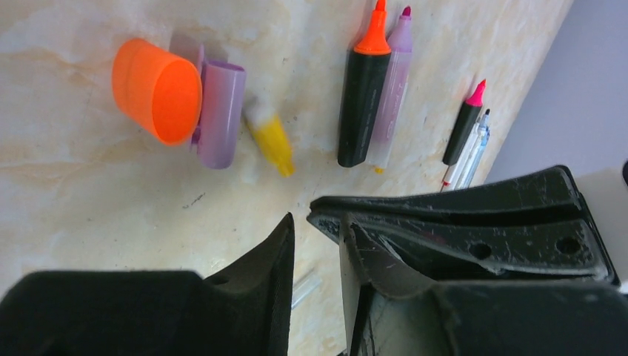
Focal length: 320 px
[request] Does the purple highlighter at (400, 38) lie closer than 8 centimetres to the tips of the claw?
[reply] no
[request] Under 4 centimetres from my fingertips to the orange cap at (155, 78)?
[reply] no
[request] Side offset from my fingertips to the orange highlighter at (369, 55)?
[reply] 2.7 centimetres right, more or less.
